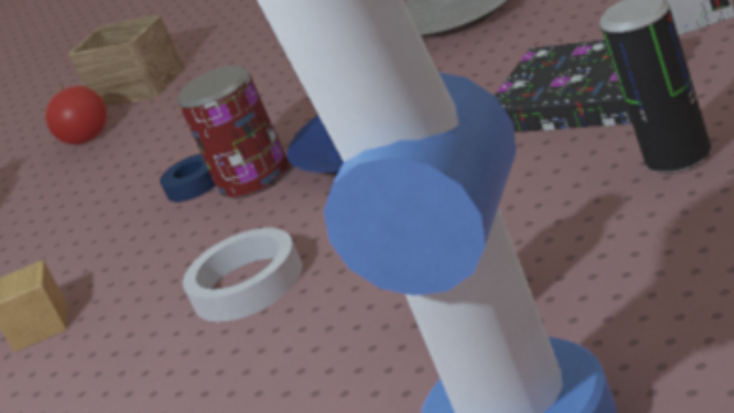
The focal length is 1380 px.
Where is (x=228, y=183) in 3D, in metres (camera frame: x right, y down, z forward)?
(-0.132, -0.022, 1.312)

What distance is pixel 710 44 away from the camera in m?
1.244

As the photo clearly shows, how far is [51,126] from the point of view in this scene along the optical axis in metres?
1.576

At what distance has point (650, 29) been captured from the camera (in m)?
1.014

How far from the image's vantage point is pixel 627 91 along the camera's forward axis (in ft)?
3.446

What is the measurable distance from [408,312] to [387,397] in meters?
0.098

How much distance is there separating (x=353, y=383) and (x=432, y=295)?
0.722 feet

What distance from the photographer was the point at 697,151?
1065 millimetres

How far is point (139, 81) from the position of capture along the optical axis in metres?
1.643

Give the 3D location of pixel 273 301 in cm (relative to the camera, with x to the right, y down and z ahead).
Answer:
(-7.7, 7.7, 113.0)

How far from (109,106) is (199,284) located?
575 millimetres

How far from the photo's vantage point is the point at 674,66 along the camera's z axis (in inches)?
40.68

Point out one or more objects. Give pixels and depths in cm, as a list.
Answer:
- block (29,306): 120.3 cm
- bin (128,62): 163.2 cm
- plate (460,0): 154.7 cm

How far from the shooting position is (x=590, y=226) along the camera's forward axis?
1.057 m

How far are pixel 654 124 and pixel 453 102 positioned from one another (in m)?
0.324
